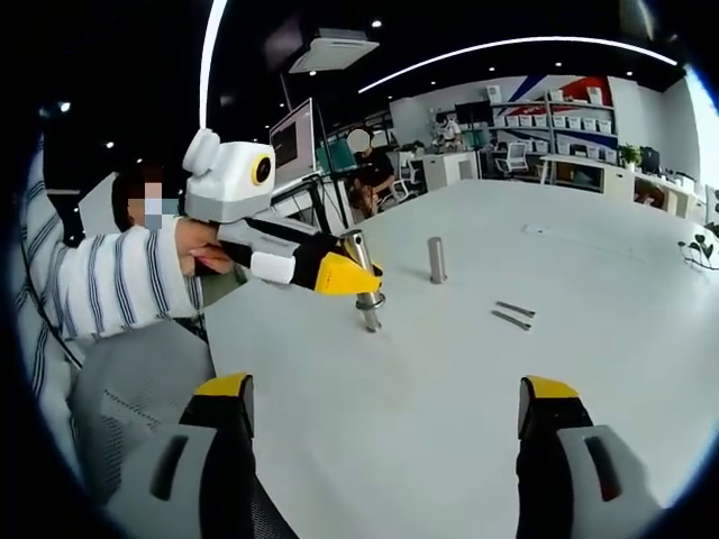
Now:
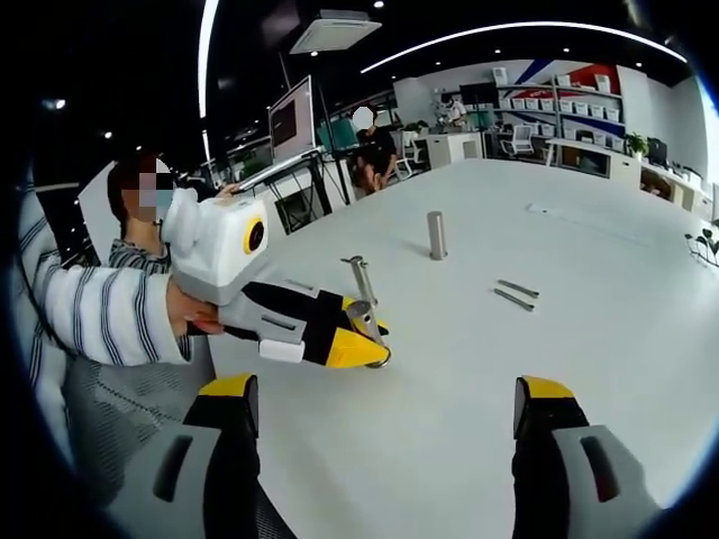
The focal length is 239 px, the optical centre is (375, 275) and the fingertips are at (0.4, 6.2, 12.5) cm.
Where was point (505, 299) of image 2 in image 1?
[502, 320]
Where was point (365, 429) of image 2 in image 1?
[367, 440]
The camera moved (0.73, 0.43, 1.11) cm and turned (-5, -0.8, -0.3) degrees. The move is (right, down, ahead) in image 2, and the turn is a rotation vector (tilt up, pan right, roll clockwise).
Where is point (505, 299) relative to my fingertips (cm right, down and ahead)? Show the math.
In image 1: (502, 320)
Lens distortion: too large to triangulate
Estimated depth ≈ 23.0 cm
Right of the camera ≈ 14.0 cm
Down from the camera ≈ 2.6 cm
Offset = (right, down, depth) - fingertips = (14.0, 2.6, 23.0) - (0.4, 6.2, 12.5) = (13.6, -3.6, 10.5) cm
Between the fingers? no
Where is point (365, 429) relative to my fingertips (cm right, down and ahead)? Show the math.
In image 1: (367, 440)
Lens distortion: too large to triangulate
Estimated depth ≈ 15.4 cm
Right of the camera ≈ -0.7 cm
Down from the camera ≈ 11.7 cm
Offset = (right, down, depth) - fingertips = (-0.7, 11.7, 15.4) - (0.4, 6.2, 12.5) = (-1.1, 5.5, 2.9) cm
Between the fingers? no
